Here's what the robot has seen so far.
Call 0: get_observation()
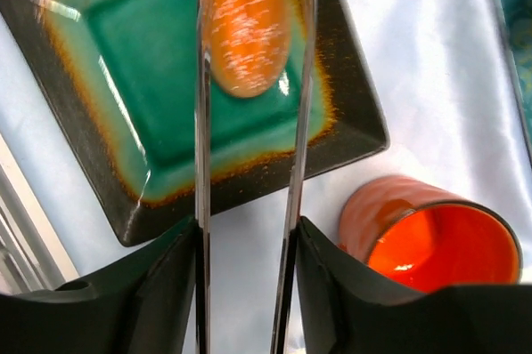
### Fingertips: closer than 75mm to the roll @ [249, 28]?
nope

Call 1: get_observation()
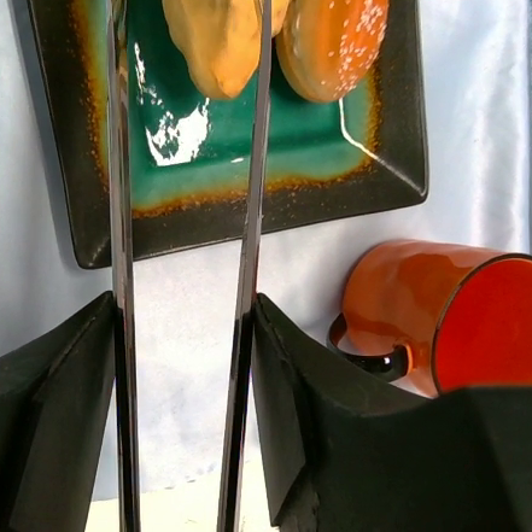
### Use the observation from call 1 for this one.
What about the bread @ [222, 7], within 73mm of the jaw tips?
nope

